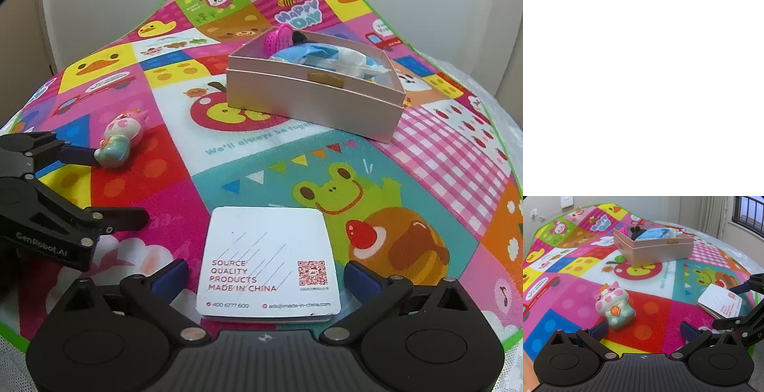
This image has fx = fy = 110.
(1) Report the depth value at pixel <555, 241>. Use cm. Leave out the unit.
Solution: 43.3
(2) The play mat seen at <651, 289>: more than 9 centimeters from the lens or not? Return a boolean.
Solution: true
(3) What's the depth to the pink box seen at <658, 251>? Use cm. Leave out the unit.
Solution: 26.3
(4) Along the viewing direction, how far away is pixel <590, 295>? Use cm. Leave out the unit.
Solution: 18.7
(5) From where this photo was taken, how far away is the pink-and-teal pig toy seen at <615, 305>? Use cm. Leave out the unit.
Solution: 13.8
(6) What distance separates pixel <558, 241> from the camera? Use cm. Leave out the unit.
Solution: 44.1
(7) How far is the play mat seen at <651, 289> from pixel <615, 277>? Use cm. Leave out the unit.
Solution: 8.3
(8) Who is nearer to the camera, pixel <559, 336> or pixel <560, 269>?
Solution: pixel <559, 336>
